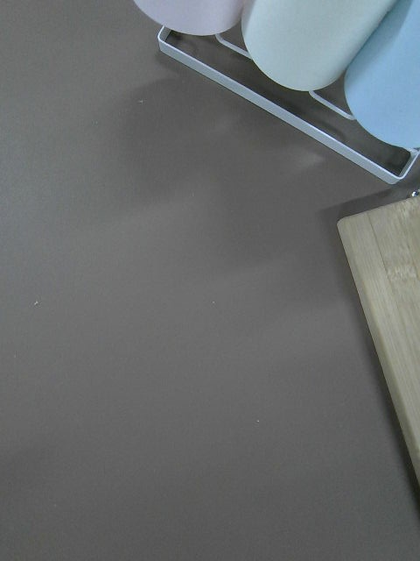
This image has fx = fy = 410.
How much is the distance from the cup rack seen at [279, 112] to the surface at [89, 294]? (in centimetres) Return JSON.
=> {"estimate_cm": 21.3}
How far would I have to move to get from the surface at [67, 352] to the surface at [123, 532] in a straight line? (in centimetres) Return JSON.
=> {"estimate_cm": 14.8}
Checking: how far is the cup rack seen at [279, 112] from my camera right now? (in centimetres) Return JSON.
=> {"estimate_cm": 33.0}
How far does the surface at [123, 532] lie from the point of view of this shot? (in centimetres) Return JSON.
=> {"estimate_cm": 32.0}
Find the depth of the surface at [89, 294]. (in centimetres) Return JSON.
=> {"estimate_cm": 33.1}
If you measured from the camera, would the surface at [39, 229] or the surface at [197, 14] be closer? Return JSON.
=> {"estimate": "surface at [197, 14]"}
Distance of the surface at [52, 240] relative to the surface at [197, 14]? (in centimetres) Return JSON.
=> {"estimate_cm": 19.8}
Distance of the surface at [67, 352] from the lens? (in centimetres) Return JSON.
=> {"estimate_cm": 32.9}
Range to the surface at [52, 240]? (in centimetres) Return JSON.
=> {"estimate_cm": 33.4}
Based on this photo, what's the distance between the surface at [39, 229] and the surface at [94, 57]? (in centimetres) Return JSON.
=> {"estimate_cm": 15.3}
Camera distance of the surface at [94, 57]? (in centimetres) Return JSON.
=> {"estimate_cm": 34.3}
